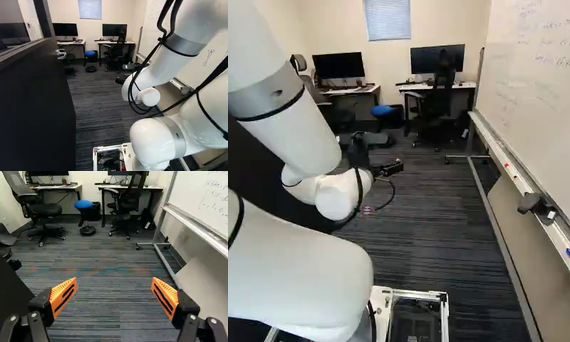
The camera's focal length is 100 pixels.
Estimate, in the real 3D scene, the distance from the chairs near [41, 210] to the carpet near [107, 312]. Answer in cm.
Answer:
165.1 cm
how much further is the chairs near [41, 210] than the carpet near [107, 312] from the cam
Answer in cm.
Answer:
51.8 cm
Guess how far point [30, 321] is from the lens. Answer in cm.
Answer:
9.5 cm
